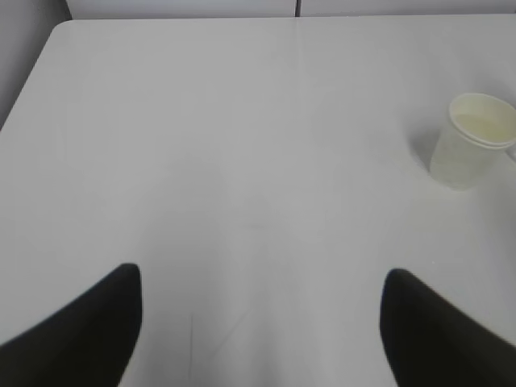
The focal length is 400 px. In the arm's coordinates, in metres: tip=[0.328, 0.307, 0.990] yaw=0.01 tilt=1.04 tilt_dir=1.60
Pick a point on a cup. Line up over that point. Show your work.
Cup: at (472, 141)
Spot straight below the gripper: below the picture
Gap right in the picture ≈ 0.194 m
Gap up in the picture ≈ 0.216 m
Picture right, in the arm's axes = (cos(yaw), sin(yaw)) = (cos(0.01), sin(0.01)) = (1.000, 0.010)
Picture up, in the arm's axes = (-sin(yaw), cos(yaw)) = (-0.010, 1.000)
Move = gap right · picture right + gap up · picture up = 0.194 · (1.000, 0.010) + 0.216 · (-0.010, 1.000) = (0.192, 0.218) m
Target = tip + move = (0.328, 0.307) + (0.192, 0.218) = (0.520, 0.525) m
Distance to move = √(0.192² + 0.218²) = 0.290 m
Lined up before moving (within 0.02 m)? 0.290 ≥ 0.02, so no
